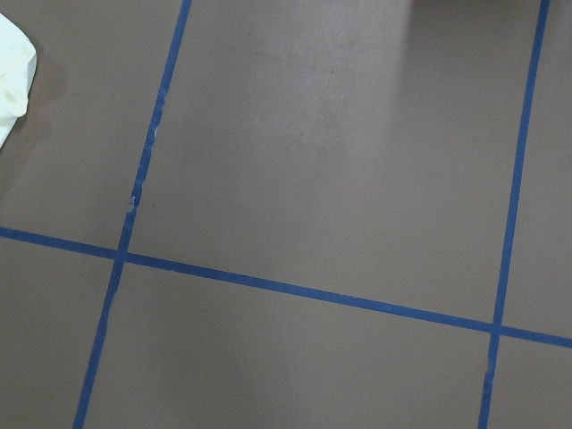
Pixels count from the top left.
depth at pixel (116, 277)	42.0 centimetres.
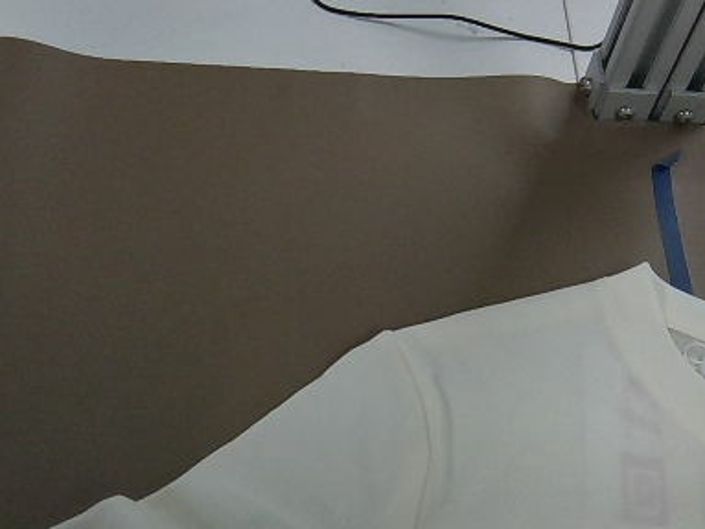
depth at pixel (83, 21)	65.0 centimetres.
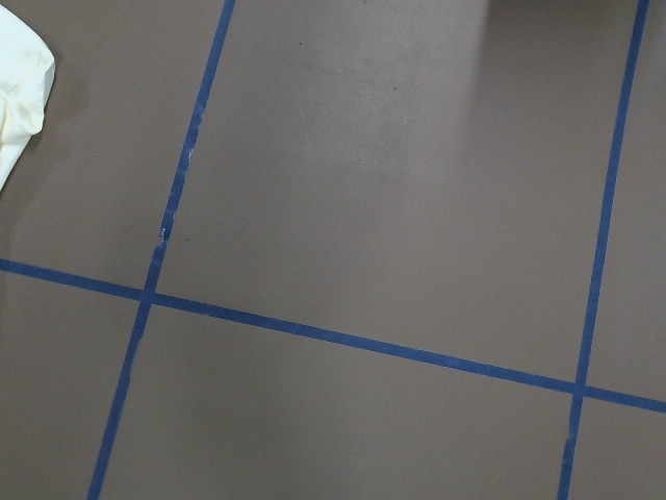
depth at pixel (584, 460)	43.7 centimetres.
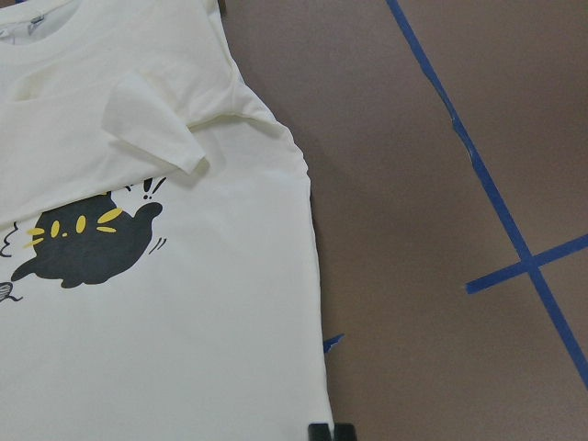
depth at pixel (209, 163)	44.0 centimetres.
